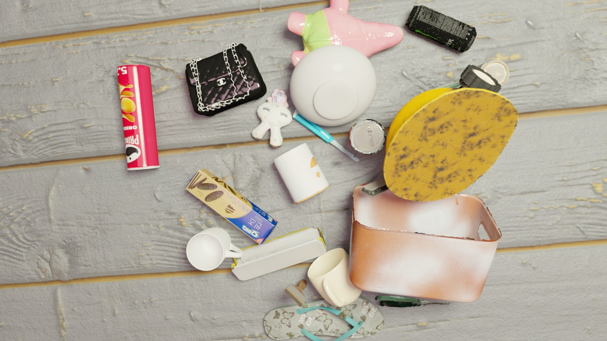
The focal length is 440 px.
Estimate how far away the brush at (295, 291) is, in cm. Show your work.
Edges: (301, 279), (301, 307)
True size across the line of sight ≈ 5.7 cm
Apparent size = 307 - 279 = 28 px
Distance from the camera = focal length × true size / apparent size = 440 × 5.7 / 28 = 89.6 cm
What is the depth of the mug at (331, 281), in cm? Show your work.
Edges: (325, 252), (344, 306)
True size across the line of sight ≈ 11.9 cm
Apparent size = √((344 - 325)² + (306 - 252)²) = 57 px
Distance from the camera = focal length × true size / apparent size = 440 × 11.9 / 57 = 91.9 cm
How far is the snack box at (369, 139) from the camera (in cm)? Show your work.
Edges: (348, 136), (385, 136)
True size across the line of sight ≈ 7.5 cm
Apparent size = 385 - 348 = 37 px
Distance from the camera = focal length × true size / apparent size = 440 × 7.5 / 37 = 89.2 cm
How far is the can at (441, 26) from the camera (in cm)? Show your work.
Edges: (409, 14), (473, 42)
True size across the line of sight ≈ 14.1 cm
Apparent size = √((473 - 409)² + (42 - 14)²) = 70 px
Distance from the camera = focal length × true size / apparent size = 440 × 14.1 / 70 = 88.6 cm
